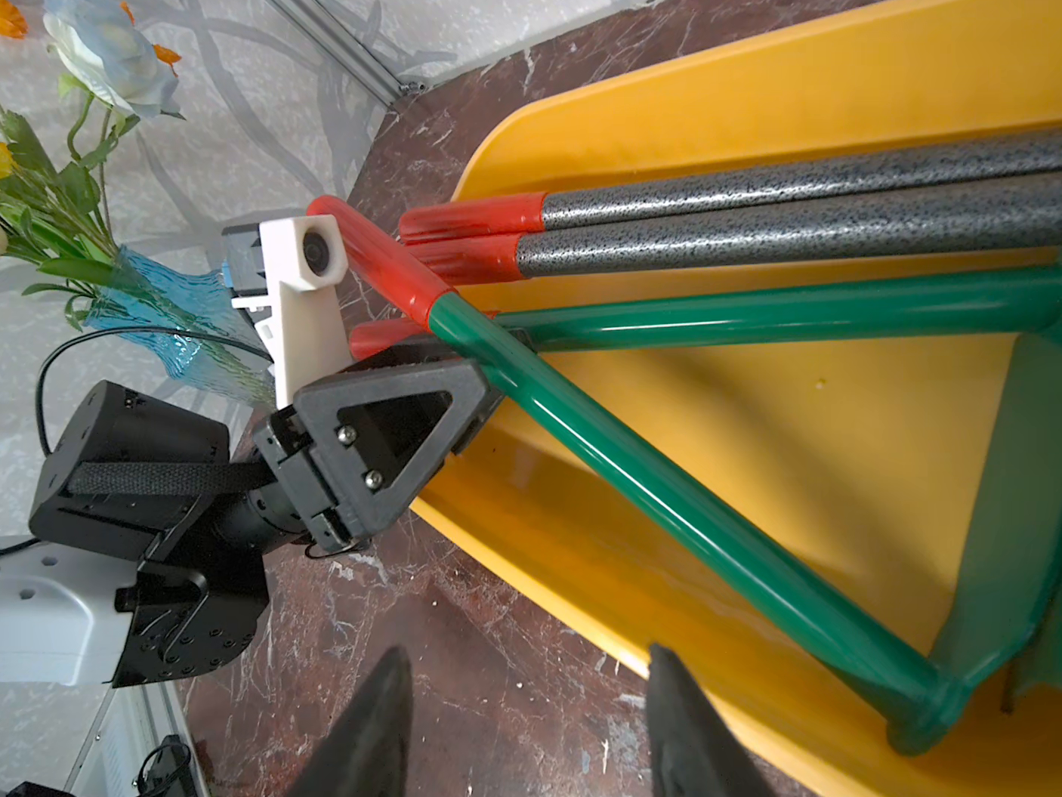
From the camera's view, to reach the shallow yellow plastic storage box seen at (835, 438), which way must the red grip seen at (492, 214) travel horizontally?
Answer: right
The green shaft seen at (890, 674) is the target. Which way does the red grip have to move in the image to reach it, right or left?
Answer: right
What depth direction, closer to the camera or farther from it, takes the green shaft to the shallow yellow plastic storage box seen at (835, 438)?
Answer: farther
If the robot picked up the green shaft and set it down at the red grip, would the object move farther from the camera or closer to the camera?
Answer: farther
